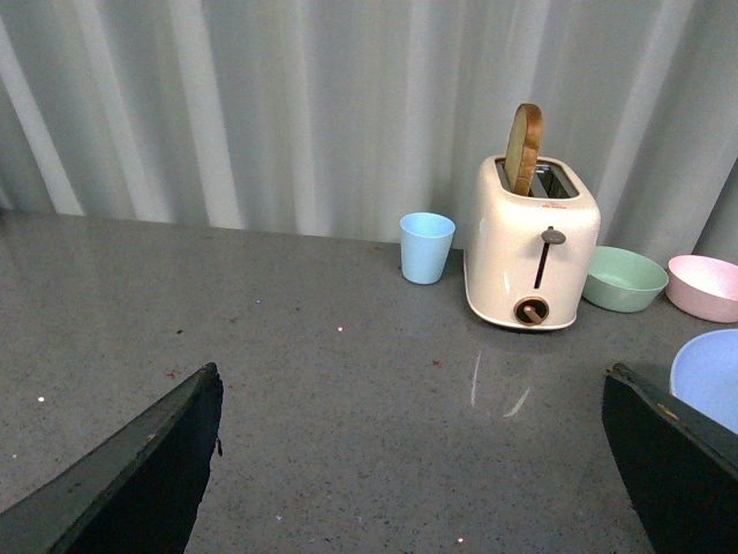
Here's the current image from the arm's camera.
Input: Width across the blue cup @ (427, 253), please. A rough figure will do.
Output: 65 millimetres
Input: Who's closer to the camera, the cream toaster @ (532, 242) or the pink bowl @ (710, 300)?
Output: the cream toaster
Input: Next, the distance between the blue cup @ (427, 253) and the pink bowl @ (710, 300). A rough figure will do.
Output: 372 millimetres
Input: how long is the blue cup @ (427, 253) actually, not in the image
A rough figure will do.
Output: 105 millimetres
